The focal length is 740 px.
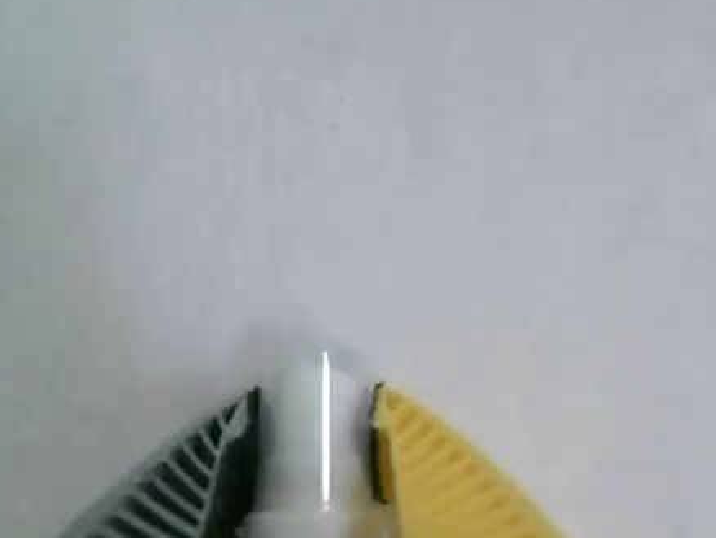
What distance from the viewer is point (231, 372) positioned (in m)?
0.138

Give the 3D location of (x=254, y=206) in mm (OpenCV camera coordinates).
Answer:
(-20, -12, 143)

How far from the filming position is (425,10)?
0.484ft

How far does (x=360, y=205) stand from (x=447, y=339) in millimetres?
30

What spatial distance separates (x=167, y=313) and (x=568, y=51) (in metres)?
0.091

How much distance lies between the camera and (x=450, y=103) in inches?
5.69

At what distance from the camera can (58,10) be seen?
15.0 cm

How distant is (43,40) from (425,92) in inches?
3.08

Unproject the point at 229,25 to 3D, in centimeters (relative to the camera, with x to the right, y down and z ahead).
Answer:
(-2.6, -4.9, 14.8)

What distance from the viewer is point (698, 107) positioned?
5.53 inches

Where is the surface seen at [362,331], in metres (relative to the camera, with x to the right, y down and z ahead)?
(0.001, 0.012, 0.138)

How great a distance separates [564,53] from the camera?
14.5 centimetres

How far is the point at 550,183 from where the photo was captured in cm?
14.2

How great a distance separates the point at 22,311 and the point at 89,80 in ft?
0.157

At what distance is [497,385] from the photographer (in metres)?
0.136

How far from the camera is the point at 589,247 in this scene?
14.0cm

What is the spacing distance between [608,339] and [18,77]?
125mm

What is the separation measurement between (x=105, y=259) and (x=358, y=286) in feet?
0.162
